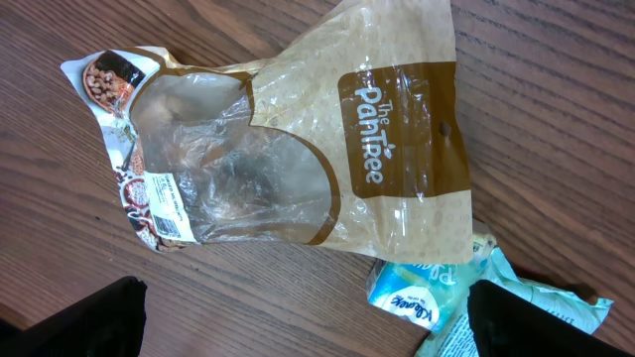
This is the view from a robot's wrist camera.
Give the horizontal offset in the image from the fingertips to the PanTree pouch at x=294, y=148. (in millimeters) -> left 12 millimeters
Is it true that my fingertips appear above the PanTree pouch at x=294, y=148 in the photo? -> no
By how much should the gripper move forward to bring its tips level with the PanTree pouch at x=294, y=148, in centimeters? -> 10.0 centimeters
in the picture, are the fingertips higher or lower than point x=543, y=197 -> lower
